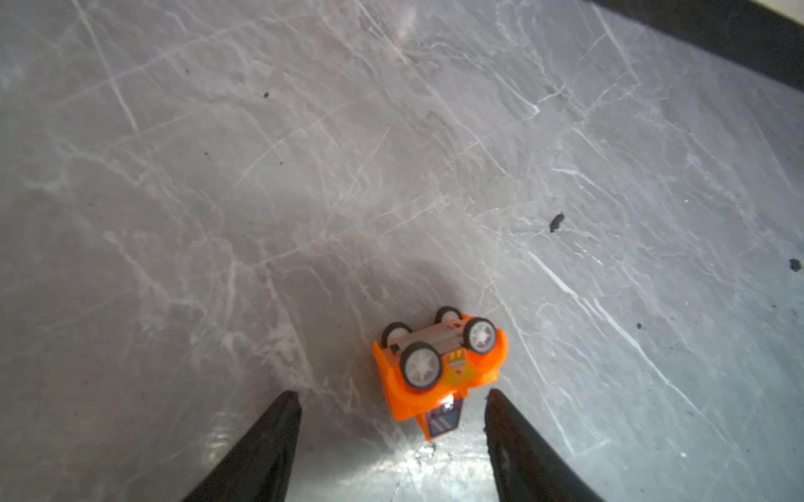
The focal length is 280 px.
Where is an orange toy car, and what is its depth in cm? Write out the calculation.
Pixel: (435, 370)
Edges: (391, 413), (472, 317)
Size in pixels = √((472 - 391)² + (413 - 317)²) = 126 px
Physical size ≈ 3.9 cm
Distance = focal length × physical size / size in pixels = 280 × 3.9 / 126 = 8.7 cm
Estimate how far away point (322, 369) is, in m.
0.11
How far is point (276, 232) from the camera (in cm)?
10.9
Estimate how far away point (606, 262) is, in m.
0.14
